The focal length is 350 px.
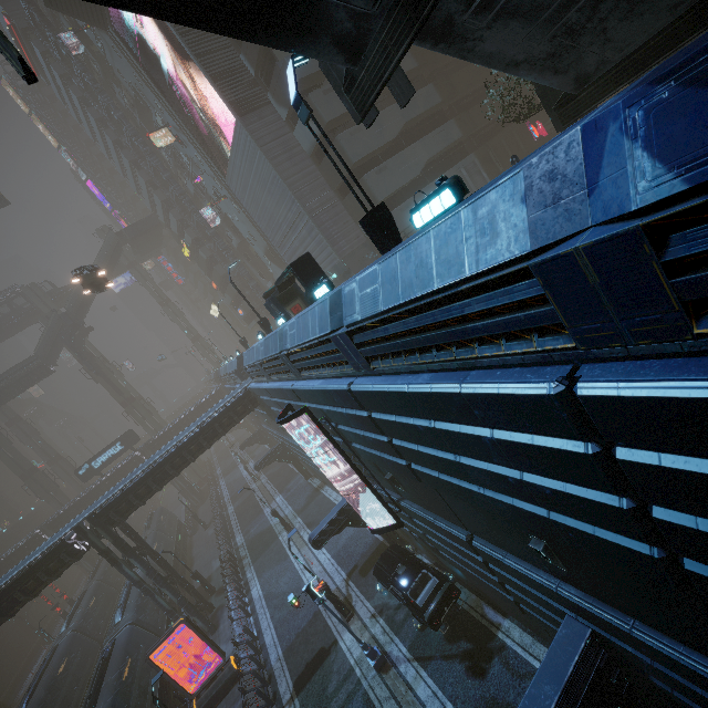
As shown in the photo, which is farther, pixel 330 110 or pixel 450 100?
pixel 450 100

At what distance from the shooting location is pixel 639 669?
7.55 metres

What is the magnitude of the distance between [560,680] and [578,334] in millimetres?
8180

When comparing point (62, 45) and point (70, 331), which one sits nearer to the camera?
point (62, 45)

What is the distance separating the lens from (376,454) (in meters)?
11.6

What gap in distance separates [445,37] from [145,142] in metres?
47.3

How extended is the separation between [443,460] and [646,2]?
10.7 m

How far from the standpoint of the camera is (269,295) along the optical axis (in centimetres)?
2011

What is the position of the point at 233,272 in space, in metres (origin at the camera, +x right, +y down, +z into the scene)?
(-16.53, -11.20, 48.75)

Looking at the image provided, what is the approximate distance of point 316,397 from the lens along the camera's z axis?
12.5 m

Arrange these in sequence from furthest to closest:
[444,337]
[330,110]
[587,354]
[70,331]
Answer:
[70,331] → [330,110] → [444,337] → [587,354]

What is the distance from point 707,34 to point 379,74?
5.45 meters

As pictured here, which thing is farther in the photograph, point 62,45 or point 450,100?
point 62,45

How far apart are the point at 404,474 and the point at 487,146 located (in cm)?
3039

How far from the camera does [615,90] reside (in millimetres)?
9508

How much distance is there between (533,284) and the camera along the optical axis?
389 centimetres

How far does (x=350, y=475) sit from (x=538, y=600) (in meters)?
8.94

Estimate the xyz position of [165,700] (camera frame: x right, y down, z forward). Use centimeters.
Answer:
(-1058, 1946, 1986)

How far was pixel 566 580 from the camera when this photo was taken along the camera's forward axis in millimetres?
7707

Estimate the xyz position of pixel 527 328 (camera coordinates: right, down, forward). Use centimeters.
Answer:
(210, -32, 429)

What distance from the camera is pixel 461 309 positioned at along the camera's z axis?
4.95 m

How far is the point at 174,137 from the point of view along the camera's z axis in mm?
38531

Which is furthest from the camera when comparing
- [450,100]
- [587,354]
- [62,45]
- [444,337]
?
[62,45]
